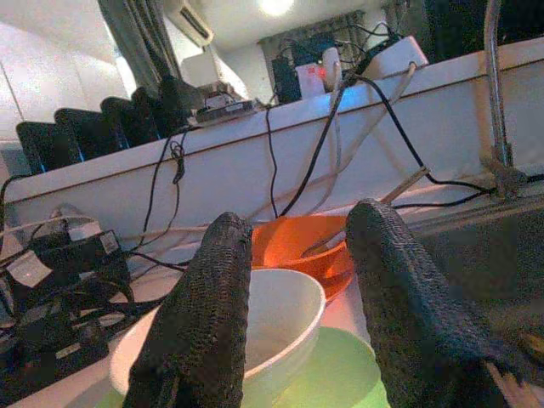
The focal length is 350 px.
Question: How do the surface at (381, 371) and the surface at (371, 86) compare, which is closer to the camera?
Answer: The nearer to the camera, of the surface at (381, 371) and the surface at (371, 86), is the surface at (381, 371).

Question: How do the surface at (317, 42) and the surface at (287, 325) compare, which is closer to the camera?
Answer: The nearer to the camera, of the surface at (317, 42) and the surface at (287, 325), is the surface at (287, 325).

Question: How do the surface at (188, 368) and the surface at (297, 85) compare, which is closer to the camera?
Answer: The nearer to the camera, of the surface at (188, 368) and the surface at (297, 85), is the surface at (188, 368).

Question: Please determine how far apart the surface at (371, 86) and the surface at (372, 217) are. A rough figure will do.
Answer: The distance separating the surface at (371, 86) and the surface at (372, 217) is roughly 20 inches.

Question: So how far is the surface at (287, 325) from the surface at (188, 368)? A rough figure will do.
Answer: The vector from the surface at (287, 325) to the surface at (188, 368) has a length of 10 inches.

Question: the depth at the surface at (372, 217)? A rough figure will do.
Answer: The camera's distance to the surface at (372, 217) comes out to 3 inches.

